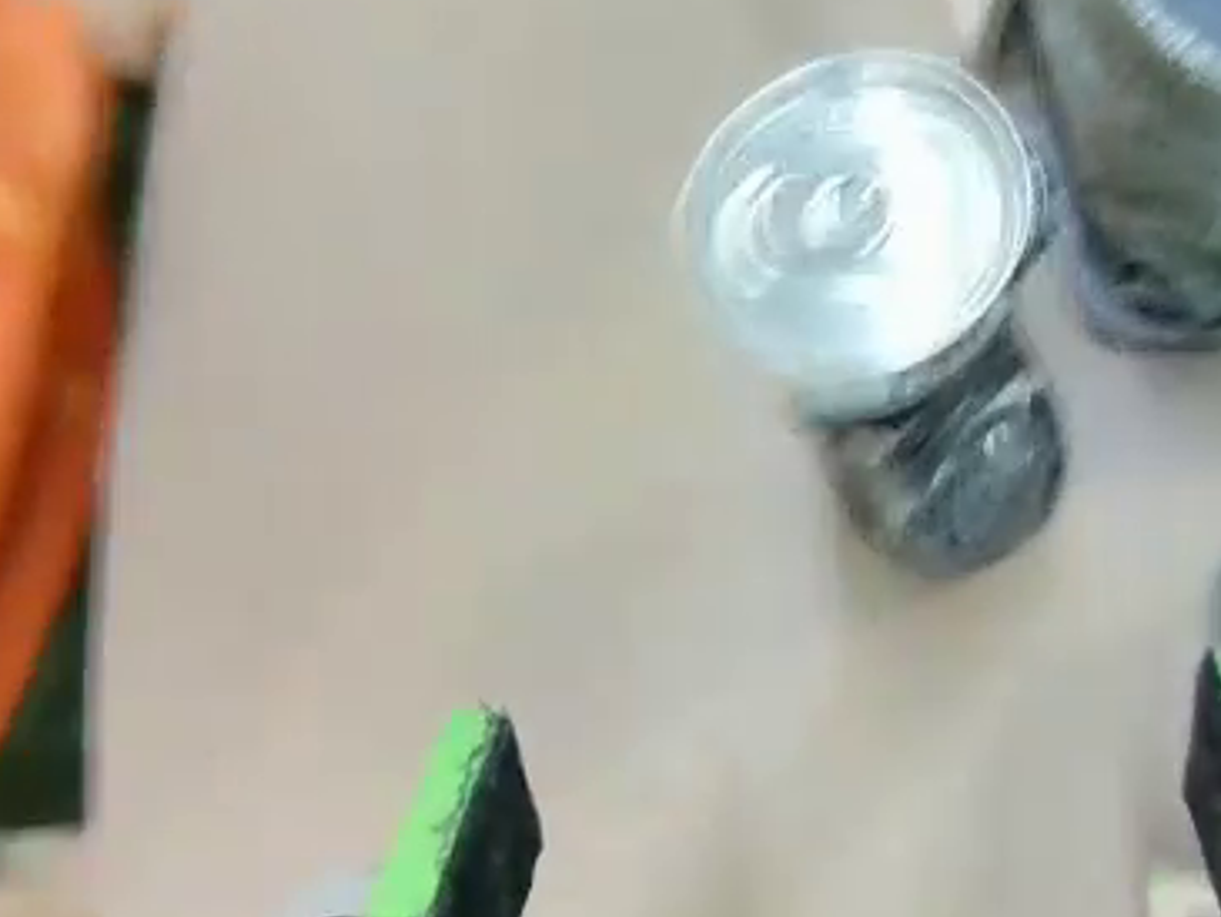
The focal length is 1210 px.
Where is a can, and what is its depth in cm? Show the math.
Pixel: (864, 205)
Opposite edges: (783, 389), (1045, 209)
Apparent size = sqrt((1045 - 783)^2 + (389 - 209)^2) = 318 px
Actual size: about 4.8 cm
Depth = focal length * actual size / apparent size = 1210 * 4.8 / 318 = 18.3 cm
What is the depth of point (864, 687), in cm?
28.1
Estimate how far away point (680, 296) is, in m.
0.335
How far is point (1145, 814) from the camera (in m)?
0.247
